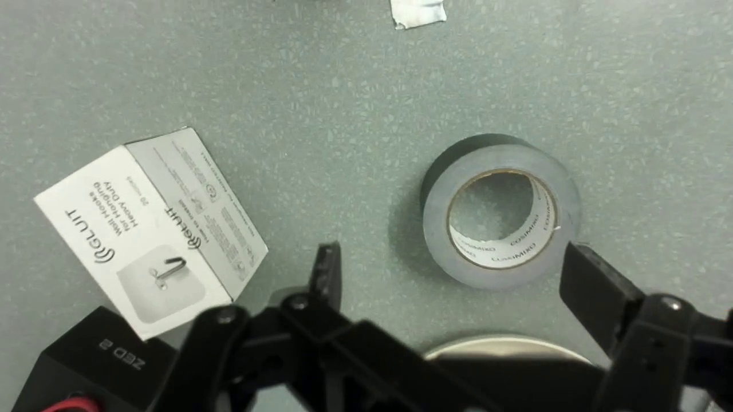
width check, the tape vs 60 mm: is it wider
Answer yes or no. Yes
